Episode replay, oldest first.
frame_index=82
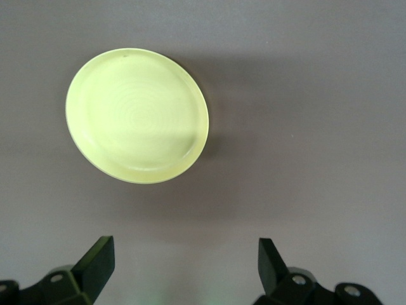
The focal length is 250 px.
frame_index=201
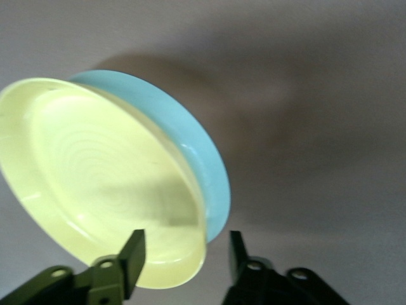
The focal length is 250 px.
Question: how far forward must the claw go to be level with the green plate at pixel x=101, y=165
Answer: 0.025 m

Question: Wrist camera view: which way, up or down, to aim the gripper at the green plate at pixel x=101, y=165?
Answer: up

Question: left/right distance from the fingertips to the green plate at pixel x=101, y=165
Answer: left 0.066 m

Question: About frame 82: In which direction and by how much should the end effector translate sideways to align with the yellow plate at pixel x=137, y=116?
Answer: left 0.080 m

